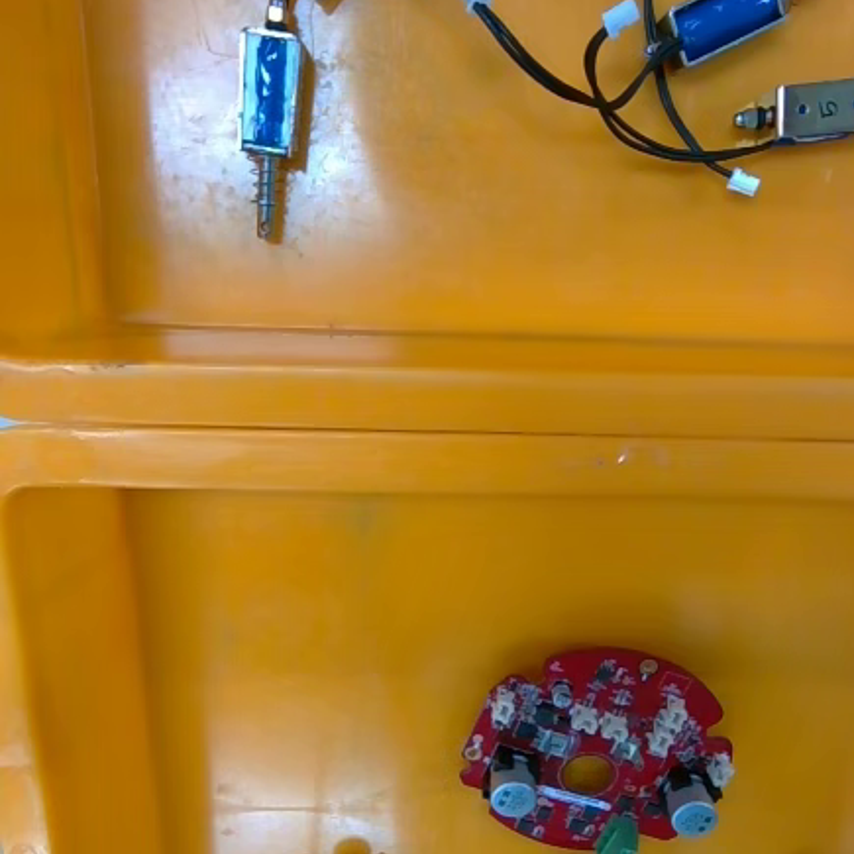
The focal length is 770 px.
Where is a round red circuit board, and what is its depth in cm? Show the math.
Pixel: (633, 725)
Opposite edges: (466, 765), (705, 733)
Span in the image = sqrt((705 - 466)**2 + (765 - 733)**2) = 241 px
Physical span ~ 8.5 cm
Depth = focal length * physical span / span in the image = 770 * 8.5 / 241 = 27.2 cm
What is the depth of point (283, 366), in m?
0.180
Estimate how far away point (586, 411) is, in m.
0.183
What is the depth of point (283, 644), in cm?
26.7
